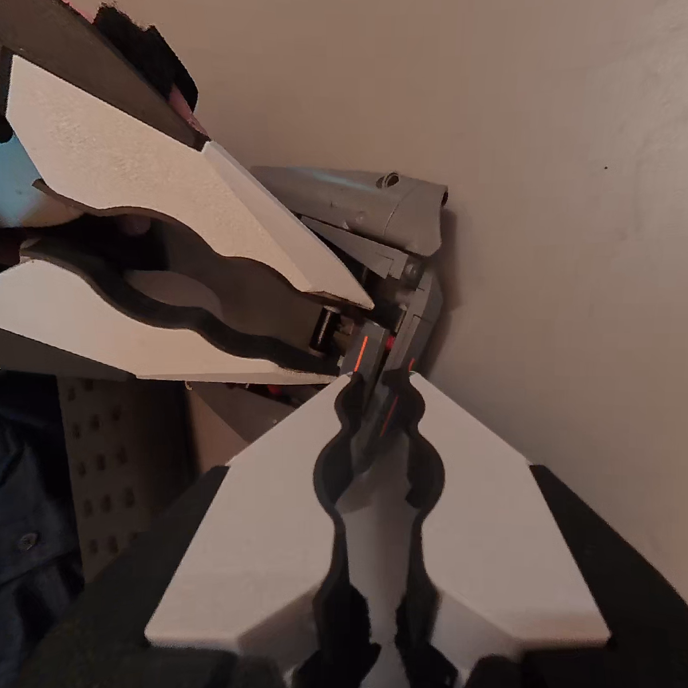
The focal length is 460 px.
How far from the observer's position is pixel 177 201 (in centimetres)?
13.3

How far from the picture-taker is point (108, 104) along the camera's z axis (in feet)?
0.41

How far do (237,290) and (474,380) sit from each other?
10.7 cm

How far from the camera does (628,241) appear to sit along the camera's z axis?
0.13 m

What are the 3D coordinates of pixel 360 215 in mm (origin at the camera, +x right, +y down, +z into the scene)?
(8, -41, 166)

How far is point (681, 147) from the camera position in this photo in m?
0.13

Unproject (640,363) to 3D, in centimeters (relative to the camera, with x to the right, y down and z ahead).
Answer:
(8.4, 0.6, 12.3)

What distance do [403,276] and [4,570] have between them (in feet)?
0.98

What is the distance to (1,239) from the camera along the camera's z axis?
149mm

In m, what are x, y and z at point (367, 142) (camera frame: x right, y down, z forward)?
(0.011, -0.073, 0.191)

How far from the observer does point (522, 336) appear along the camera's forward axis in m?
0.14

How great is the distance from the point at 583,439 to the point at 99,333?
0.481 ft

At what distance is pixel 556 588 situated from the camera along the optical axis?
62 millimetres

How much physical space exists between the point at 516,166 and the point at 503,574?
0.427 ft

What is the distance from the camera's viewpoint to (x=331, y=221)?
0.17 m

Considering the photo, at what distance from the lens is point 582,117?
143mm
